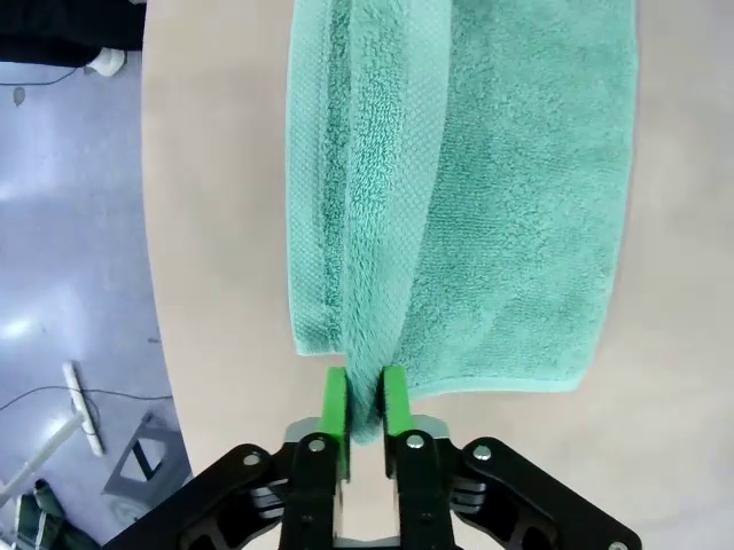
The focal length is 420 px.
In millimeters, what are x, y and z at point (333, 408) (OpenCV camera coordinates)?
(-10, 39, 123)

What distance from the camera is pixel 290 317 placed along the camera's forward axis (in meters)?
0.226

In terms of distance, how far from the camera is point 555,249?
0.194 meters

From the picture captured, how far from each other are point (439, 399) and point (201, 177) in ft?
0.598

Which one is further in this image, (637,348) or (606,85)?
(637,348)

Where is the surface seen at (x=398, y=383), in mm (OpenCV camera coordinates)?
(11, 34, 136)

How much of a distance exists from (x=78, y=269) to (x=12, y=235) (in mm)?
441

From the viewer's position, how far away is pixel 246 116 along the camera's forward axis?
19.3 cm

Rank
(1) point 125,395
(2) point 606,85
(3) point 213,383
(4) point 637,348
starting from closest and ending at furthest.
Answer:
(2) point 606,85
(4) point 637,348
(3) point 213,383
(1) point 125,395

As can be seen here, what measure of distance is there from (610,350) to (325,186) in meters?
0.183

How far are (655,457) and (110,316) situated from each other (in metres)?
1.587

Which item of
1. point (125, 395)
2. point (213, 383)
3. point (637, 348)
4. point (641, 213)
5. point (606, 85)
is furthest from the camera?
point (125, 395)

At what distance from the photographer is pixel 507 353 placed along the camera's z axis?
0.214 meters

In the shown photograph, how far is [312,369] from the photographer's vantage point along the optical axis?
0.774 feet

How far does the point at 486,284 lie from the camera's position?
201 millimetres

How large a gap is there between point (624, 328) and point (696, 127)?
0.123 m

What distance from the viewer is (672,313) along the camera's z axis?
20.0cm

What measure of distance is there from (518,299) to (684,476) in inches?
9.30

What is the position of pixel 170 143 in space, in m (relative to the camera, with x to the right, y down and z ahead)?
(-0.107, -0.076, 0.201)

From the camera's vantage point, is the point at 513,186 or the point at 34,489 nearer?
the point at 513,186

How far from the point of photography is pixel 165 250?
8.74 inches

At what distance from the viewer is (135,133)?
3.563 feet
